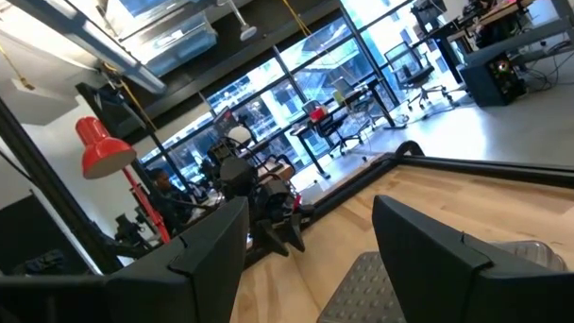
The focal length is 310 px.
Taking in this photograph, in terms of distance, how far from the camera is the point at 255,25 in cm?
429.7

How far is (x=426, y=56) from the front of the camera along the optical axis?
4.16 metres

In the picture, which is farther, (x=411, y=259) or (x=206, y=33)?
(x=206, y=33)

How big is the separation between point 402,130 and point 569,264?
14.174ft

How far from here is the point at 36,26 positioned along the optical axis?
8.967ft

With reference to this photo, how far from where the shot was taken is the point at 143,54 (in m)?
3.81

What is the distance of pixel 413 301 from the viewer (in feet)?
0.27

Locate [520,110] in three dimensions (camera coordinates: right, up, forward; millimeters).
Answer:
(2270, 500, 2928)

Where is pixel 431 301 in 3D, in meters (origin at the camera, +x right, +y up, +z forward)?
(0.034, -0.033, 0.072)

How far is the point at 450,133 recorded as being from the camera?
341.2cm

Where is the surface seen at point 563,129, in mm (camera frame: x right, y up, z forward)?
(2039, 233, 2222)

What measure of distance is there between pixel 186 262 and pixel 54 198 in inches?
29.30

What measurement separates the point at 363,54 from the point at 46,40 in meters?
3.74

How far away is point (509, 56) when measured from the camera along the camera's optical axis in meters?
3.24

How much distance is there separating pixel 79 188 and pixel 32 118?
926 mm

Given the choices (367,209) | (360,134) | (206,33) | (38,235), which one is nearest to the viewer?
(367,209)

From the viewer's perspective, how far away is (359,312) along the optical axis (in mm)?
338

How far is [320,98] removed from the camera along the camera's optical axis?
14.599 feet

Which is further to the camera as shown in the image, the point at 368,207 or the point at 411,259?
the point at 368,207

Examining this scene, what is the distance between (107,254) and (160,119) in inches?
152.70

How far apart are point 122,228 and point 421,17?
159.62 inches

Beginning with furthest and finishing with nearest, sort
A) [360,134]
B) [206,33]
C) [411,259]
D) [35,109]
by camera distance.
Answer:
1. [360,134]
2. [206,33]
3. [35,109]
4. [411,259]

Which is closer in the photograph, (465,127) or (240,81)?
(465,127)
